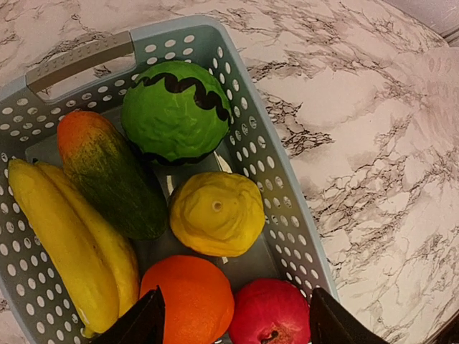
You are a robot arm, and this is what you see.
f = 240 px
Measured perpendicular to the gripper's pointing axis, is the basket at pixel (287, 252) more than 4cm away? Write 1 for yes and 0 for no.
1

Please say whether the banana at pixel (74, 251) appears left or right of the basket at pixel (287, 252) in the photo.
left

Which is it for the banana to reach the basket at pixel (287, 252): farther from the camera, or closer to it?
farther

